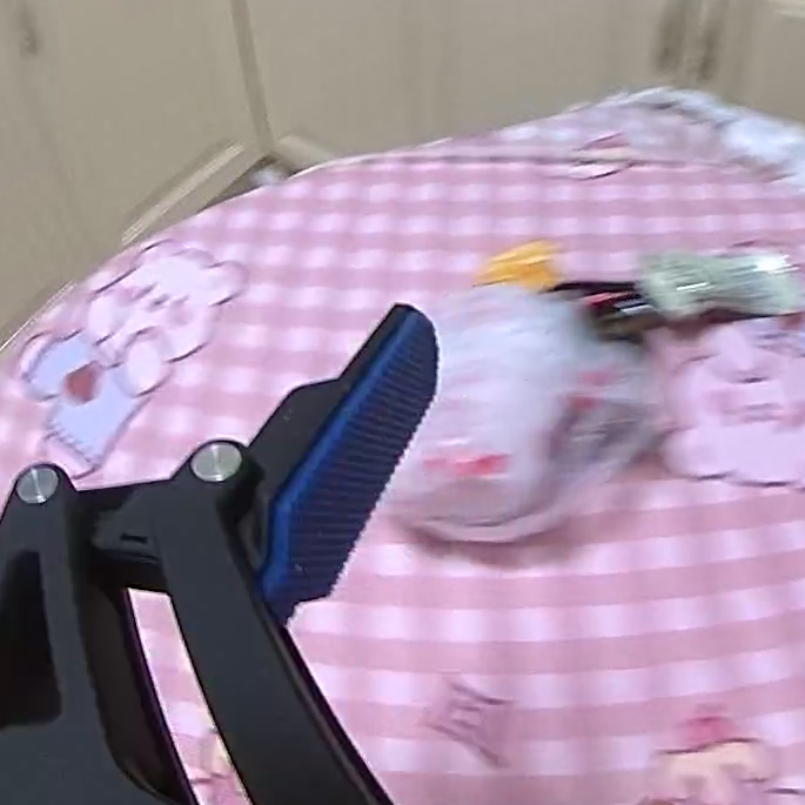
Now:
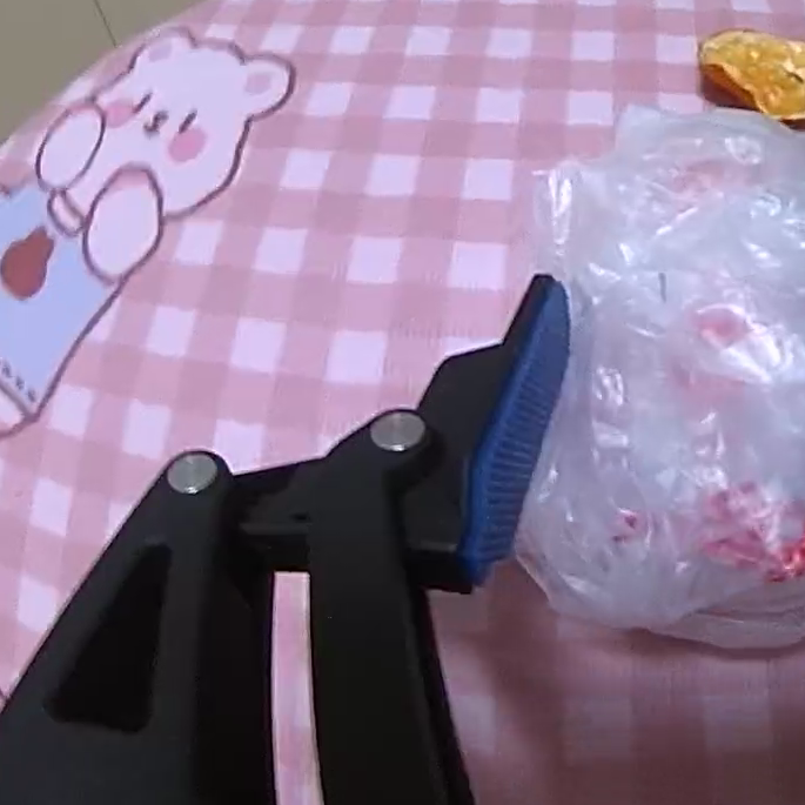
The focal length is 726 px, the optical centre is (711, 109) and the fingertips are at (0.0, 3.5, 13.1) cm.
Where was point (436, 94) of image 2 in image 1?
[328, 292]
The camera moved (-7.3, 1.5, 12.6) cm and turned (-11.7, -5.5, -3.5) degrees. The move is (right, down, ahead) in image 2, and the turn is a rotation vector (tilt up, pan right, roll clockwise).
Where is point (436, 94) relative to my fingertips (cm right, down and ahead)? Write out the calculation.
Same point in image 1: (328, 292)
Lens distortion: too large to triangulate
Depth by eye ≈ 18.5 cm
Right of the camera ≈ -7.4 cm
Down from the camera ≈ -0.4 cm
From the fingertips = (right, down, depth) - fingertips = (-7.4, -0.4, 18.5) - (0.0, 3.5, 13.1) = (-7.4, -3.9, 5.4) cm
Between the fingers? no
